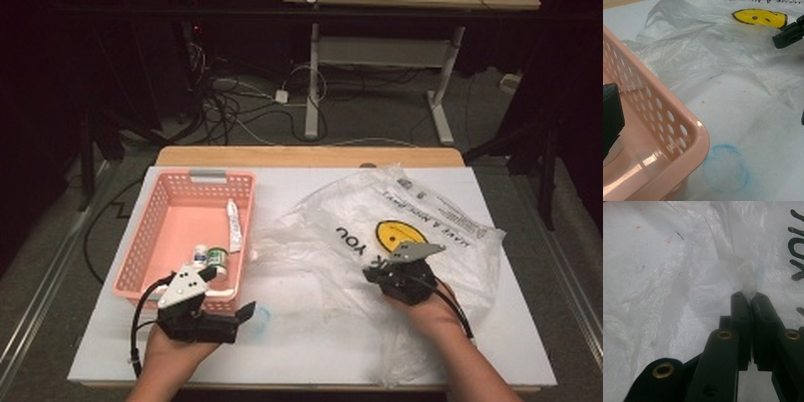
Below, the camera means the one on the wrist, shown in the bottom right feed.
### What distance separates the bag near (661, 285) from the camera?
approximately 155 mm

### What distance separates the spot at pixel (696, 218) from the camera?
approximately 199 mm

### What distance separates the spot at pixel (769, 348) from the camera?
approximately 73 mm

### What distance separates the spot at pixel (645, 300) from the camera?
approximately 148 mm

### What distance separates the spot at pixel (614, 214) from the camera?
approximately 226 mm

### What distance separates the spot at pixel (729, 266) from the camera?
approximately 135 mm

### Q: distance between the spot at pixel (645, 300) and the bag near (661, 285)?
approximately 18 mm

